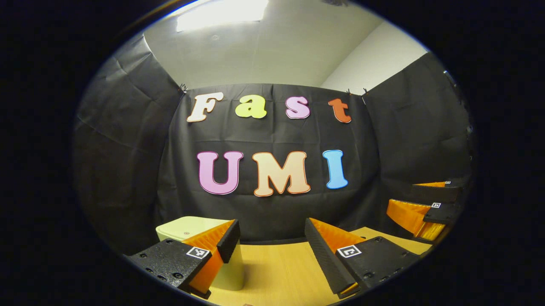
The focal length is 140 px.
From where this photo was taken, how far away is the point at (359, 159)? About 77.8 centimeters.
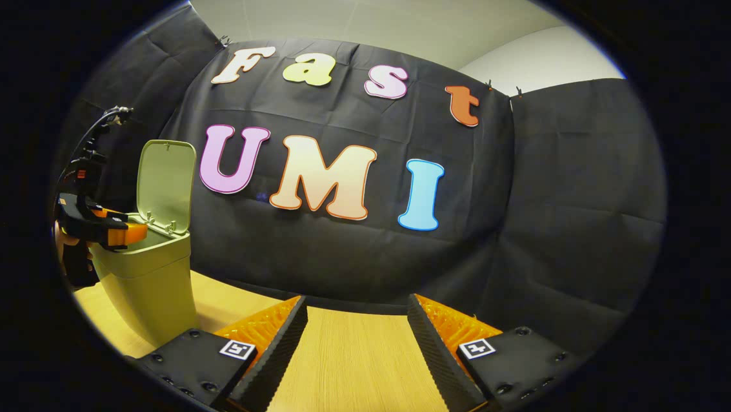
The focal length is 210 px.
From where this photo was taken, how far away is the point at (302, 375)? About 29.4 centimeters.
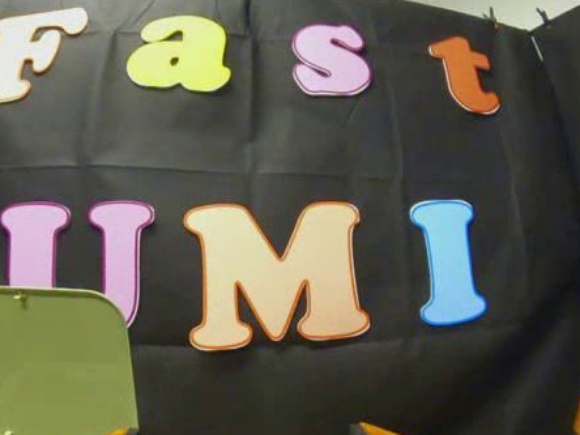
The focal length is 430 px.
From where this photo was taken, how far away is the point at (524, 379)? About 74.4 centimeters.
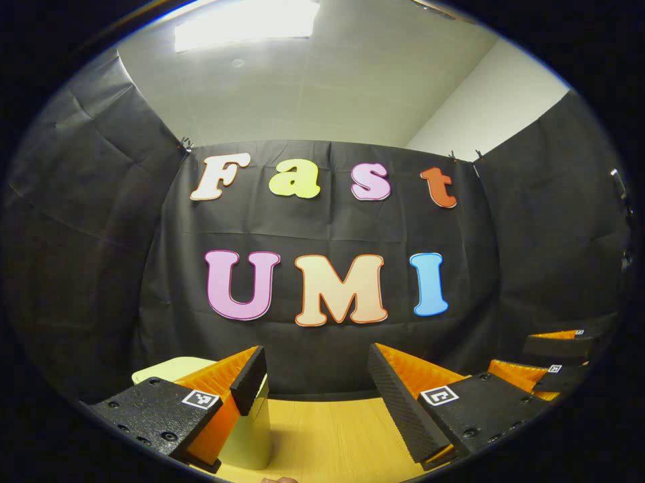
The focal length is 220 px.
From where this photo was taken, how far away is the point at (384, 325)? About 68.7 centimeters.
